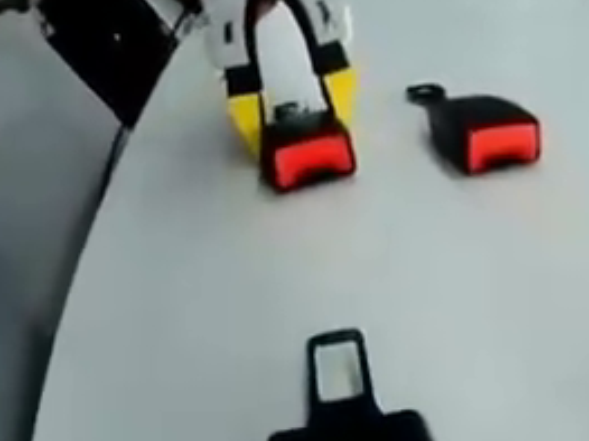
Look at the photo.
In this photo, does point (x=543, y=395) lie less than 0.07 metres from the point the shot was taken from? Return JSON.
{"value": false}
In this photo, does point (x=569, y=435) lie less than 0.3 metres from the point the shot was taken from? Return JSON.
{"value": true}
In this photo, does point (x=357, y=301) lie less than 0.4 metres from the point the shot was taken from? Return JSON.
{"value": true}
